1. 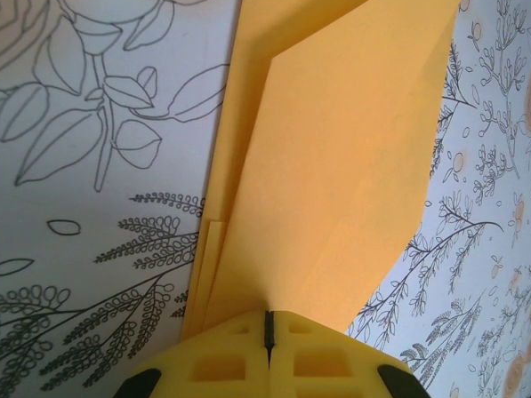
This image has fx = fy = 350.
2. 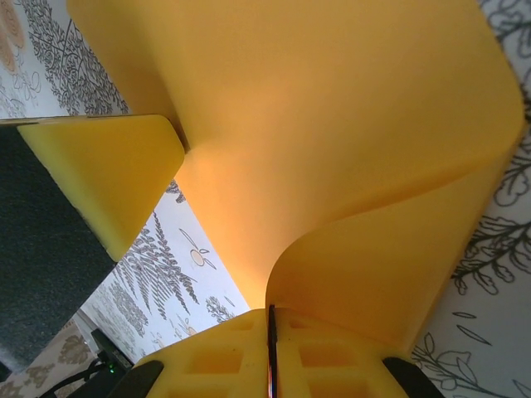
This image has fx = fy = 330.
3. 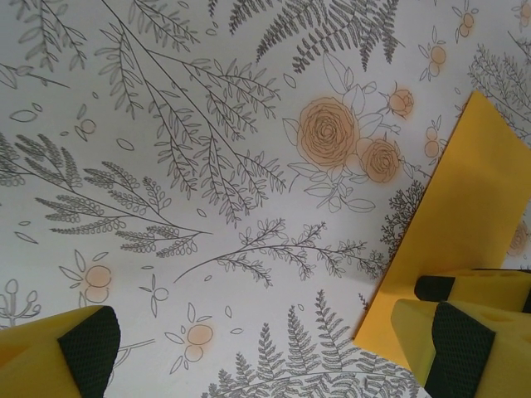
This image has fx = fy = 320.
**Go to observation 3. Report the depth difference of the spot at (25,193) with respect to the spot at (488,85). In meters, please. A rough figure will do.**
-0.10

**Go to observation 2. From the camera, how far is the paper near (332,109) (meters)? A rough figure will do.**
0.06

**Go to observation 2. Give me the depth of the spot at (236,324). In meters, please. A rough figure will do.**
0.08

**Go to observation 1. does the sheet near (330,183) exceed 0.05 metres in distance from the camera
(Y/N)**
Y

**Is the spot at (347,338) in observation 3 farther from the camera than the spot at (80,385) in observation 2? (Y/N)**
N

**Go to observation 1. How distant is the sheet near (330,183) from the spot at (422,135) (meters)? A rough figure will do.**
0.05

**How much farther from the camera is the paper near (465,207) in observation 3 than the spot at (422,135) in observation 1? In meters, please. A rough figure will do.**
0.10

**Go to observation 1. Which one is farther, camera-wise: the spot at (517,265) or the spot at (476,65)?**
spot at (517,265)

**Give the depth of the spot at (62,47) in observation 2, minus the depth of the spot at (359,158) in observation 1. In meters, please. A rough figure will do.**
0.03

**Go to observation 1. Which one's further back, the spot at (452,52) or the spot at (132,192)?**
spot at (452,52)

